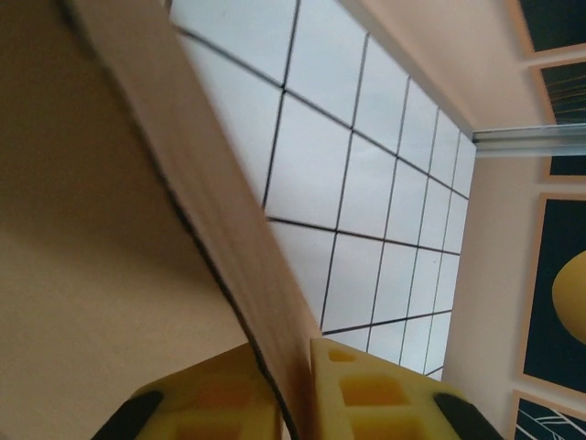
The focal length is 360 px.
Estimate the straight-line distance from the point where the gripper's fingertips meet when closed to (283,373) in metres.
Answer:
0.023

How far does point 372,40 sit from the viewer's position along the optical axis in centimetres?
36.3

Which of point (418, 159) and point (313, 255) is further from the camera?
point (418, 159)

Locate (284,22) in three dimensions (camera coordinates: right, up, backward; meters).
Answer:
(-0.005, 0.151, -0.272)

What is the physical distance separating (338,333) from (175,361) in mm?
199

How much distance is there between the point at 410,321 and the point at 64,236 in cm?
45.8

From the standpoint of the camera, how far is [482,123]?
0.639m

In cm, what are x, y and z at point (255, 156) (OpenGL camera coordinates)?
(-2.6, 4.8, -26.4)

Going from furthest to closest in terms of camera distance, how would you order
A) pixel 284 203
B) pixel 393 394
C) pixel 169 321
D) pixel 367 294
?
pixel 367 294
pixel 284 203
pixel 169 321
pixel 393 394

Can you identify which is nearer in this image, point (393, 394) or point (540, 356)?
point (393, 394)

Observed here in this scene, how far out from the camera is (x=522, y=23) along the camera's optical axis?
0.368 m

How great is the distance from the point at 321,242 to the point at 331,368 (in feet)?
0.866

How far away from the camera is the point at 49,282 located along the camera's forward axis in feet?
0.540

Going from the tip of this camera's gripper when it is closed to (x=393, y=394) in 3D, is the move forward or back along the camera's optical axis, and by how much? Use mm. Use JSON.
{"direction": "back", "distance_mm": 25}

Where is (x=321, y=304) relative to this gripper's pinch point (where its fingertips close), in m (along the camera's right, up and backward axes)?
(0.028, -0.044, -0.251)

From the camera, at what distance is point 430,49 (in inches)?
16.97

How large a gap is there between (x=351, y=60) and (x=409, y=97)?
13.1 cm

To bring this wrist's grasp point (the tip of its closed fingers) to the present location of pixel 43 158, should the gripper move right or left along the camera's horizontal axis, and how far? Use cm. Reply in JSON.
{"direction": "left", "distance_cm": 11.0}

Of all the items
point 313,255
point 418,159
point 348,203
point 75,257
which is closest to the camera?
point 75,257

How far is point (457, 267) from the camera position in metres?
0.640

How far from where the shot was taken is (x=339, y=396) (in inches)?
2.50

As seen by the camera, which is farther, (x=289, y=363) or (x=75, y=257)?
(x=75, y=257)

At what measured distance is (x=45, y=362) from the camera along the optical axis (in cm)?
16.6

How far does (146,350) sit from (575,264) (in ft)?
2.204

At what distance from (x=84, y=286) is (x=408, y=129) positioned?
391 millimetres

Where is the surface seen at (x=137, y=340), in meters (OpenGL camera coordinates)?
(-0.085, -0.066, -0.200)

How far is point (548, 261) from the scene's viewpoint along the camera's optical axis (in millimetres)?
611
